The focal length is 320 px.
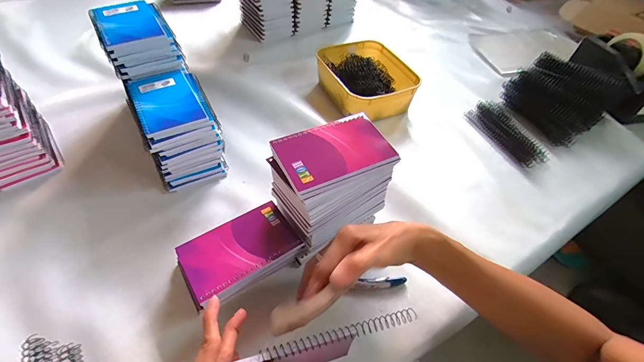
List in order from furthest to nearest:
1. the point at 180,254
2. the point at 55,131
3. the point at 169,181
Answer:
the point at 55,131
the point at 169,181
the point at 180,254

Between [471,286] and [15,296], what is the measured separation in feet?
1.734

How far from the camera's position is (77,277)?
0.403 metres

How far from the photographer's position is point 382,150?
1.249 ft

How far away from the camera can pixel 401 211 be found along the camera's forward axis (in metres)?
0.489

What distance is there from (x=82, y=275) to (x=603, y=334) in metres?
0.592

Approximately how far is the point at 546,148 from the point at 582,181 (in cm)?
8.1

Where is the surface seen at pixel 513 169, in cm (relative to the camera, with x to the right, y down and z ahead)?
(34.0, -2.1, 56.9)

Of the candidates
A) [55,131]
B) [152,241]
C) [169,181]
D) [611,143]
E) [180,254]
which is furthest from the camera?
[611,143]

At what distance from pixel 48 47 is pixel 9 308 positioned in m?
0.643

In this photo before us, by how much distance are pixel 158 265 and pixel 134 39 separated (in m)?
0.319

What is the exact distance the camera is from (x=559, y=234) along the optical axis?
0.486 meters

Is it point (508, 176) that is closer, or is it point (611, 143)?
point (508, 176)

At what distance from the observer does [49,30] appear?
784 mm

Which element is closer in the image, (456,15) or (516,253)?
(516,253)

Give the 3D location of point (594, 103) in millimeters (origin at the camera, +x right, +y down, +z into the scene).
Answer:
(537, -153, 634)

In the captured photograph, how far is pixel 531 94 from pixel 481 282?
0.483 meters

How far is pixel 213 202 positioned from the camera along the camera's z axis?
0.493m

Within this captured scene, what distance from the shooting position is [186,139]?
451 mm

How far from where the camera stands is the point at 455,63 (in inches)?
33.16

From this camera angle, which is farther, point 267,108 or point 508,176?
point 267,108

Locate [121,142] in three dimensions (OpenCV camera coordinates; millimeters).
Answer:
(-342, -65, 548)

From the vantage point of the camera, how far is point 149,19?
0.495m
